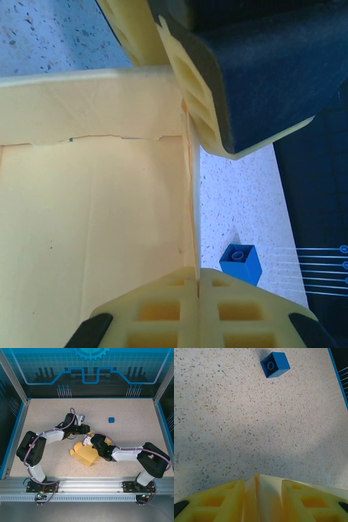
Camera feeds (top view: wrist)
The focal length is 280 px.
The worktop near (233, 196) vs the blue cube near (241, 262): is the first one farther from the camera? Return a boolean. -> true
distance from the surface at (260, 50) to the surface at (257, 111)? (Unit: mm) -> approximately 17 mm
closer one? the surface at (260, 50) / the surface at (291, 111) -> the surface at (260, 50)
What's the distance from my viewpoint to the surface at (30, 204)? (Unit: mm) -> approximately 154 mm
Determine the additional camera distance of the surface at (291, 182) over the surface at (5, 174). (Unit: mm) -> approximately 379 mm
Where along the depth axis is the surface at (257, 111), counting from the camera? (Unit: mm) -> approximately 66 mm
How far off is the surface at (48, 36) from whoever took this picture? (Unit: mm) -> approximately 178 mm
